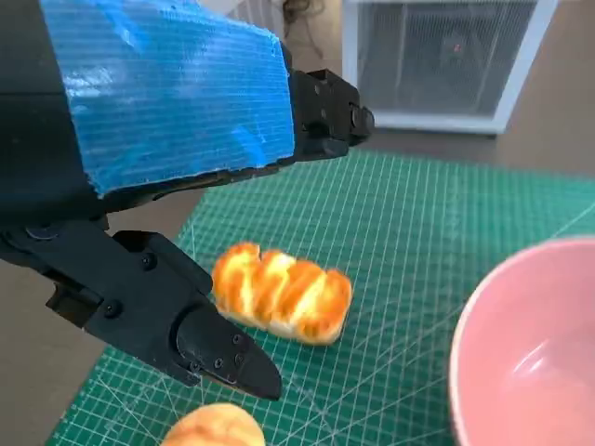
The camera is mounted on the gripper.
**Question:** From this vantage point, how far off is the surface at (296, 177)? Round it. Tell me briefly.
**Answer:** Relative to the camera, the surface at (296, 177) sits at a depth of 41 centimeters.

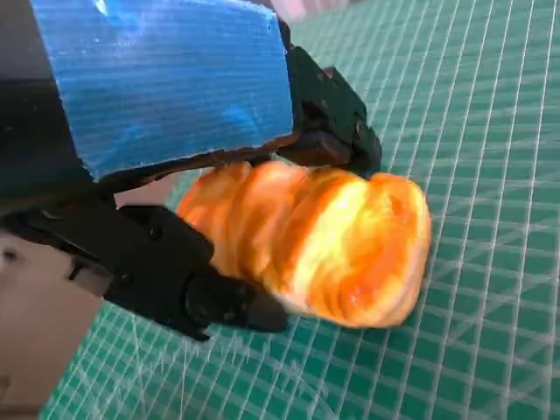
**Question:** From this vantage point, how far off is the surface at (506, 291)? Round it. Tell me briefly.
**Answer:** Relative to the camera, the surface at (506, 291) sits at a depth of 12 centimeters.

